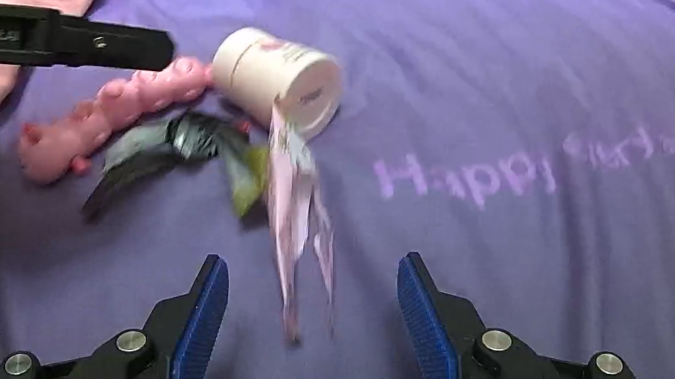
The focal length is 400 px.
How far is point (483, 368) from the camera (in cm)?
6.9
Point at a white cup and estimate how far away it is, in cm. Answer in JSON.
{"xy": [259, 68], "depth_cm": 21.7}
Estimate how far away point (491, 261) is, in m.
0.160
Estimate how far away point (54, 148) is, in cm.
19.7
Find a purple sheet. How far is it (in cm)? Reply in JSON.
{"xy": [583, 168], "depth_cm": 19.7}
